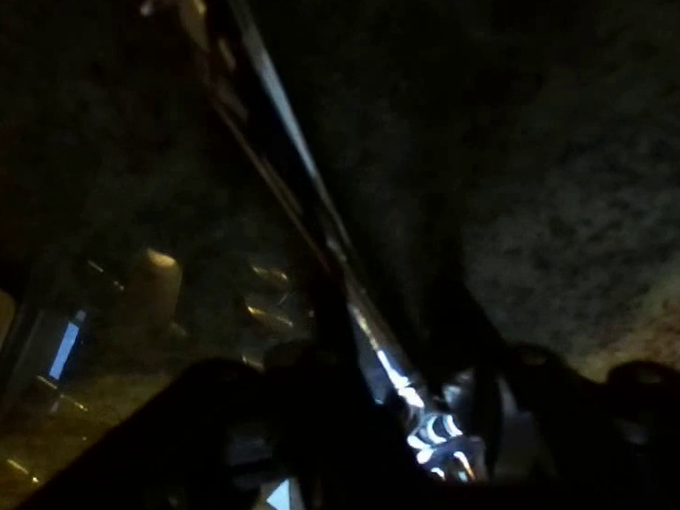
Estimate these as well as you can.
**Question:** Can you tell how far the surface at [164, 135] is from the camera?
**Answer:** It's roughly 0.144 metres from the lens.

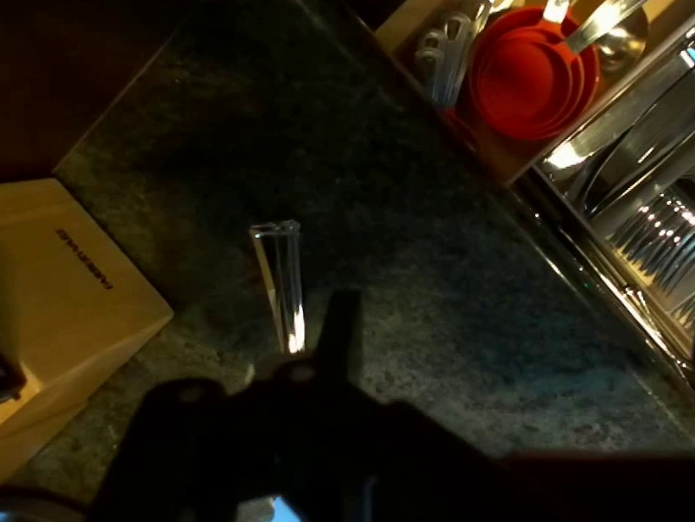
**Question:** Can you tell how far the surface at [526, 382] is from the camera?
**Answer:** It's roughly 0.340 metres from the lens.

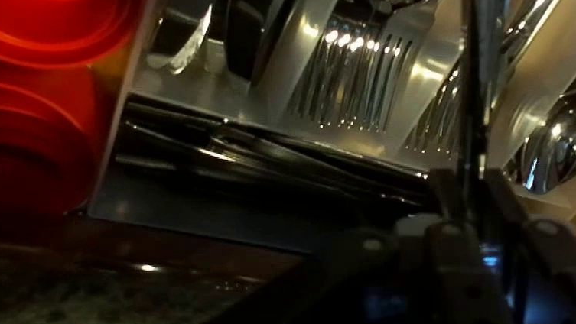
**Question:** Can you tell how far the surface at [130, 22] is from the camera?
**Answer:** It's roughly 0.252 metres from the lens.

